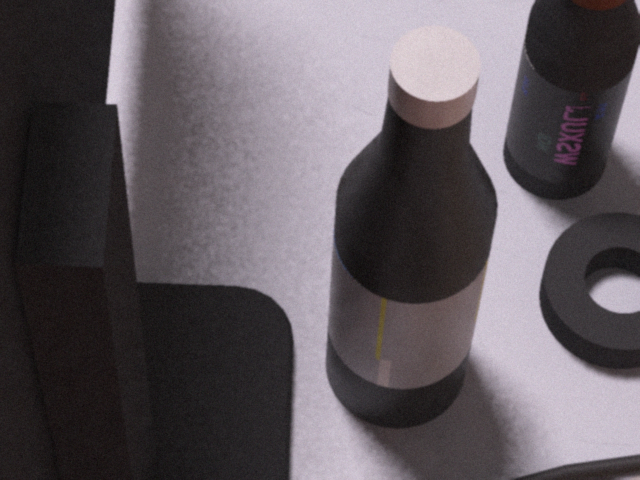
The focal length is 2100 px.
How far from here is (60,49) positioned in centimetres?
70.2

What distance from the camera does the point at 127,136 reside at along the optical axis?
948 millimetres

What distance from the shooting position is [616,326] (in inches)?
34.92

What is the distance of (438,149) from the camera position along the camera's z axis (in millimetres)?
715

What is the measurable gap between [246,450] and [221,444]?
1.1 cm

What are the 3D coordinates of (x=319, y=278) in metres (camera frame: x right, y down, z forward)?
(0.000, 0.017, 0.916)

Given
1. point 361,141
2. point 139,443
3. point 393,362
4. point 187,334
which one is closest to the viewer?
point 139,443

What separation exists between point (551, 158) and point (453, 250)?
0.539ft

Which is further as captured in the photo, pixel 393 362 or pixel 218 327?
pixel 218 327

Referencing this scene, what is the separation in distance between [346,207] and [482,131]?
0.203 metres

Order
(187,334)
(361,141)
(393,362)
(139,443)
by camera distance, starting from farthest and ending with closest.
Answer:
(361,141)
(187,334)
(393,362)
(139,443)

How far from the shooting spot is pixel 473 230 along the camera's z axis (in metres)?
0.759

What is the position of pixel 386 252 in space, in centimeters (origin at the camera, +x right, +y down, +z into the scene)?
(2.4, 0.4, 75.8)

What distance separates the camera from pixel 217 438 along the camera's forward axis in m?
0.867

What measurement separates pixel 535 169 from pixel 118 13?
21.1 centimetres

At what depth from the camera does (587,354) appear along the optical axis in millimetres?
894

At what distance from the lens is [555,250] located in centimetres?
90.4

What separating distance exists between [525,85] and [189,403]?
19.3 cm

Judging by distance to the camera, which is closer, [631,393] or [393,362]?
[393,362]

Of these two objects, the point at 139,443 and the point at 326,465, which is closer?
the point at 139,443

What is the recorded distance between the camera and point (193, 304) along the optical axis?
0.897 metres

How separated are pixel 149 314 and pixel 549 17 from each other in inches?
8.28

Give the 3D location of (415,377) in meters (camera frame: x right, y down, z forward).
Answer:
(0.038, 0.055, 0.839)
